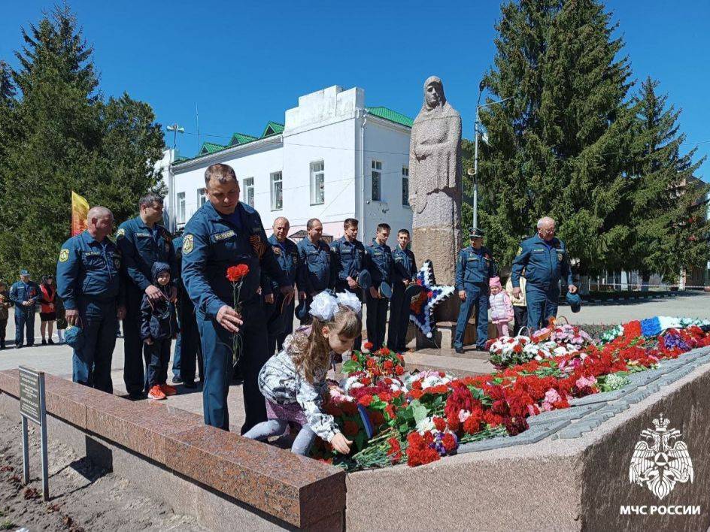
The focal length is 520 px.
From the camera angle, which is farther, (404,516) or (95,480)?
(95,480)

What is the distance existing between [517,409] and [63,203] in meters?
19.7

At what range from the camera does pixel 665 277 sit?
2876 cm

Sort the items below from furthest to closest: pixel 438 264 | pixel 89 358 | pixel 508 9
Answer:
1. pixel 508 9
2. pixel 438 264
3. pixel 89 358

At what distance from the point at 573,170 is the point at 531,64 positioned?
4.98 m

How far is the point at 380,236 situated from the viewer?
7.18 m

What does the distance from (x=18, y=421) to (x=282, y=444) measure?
2918mm

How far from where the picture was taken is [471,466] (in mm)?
2044

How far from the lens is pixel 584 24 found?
71.5 feet

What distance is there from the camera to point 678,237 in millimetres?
30749

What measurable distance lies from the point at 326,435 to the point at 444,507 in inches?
26.9

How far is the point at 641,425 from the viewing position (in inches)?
92.6

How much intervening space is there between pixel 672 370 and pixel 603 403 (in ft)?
3.24

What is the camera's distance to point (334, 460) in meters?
2.66

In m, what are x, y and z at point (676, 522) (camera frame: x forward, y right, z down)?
(2.56, 1.58, 1.26)

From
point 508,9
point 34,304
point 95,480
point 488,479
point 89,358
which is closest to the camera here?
point 488,479

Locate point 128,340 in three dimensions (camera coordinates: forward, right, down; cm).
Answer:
(469, -203, 66)

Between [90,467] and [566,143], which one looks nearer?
[90,467]

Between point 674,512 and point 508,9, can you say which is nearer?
point 674,512

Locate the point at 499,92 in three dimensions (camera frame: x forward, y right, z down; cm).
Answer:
(2200, 610, -734)

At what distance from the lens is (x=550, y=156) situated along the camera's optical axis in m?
20.9

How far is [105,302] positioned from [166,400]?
1.00 m

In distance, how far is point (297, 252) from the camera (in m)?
6.14
